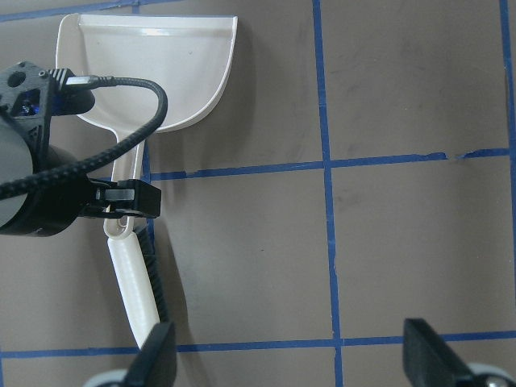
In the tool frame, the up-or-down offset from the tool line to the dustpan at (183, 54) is 212 millimetres up.
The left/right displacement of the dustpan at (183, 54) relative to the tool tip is 115 millimetres left.
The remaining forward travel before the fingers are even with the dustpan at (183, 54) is 359 millimetres.
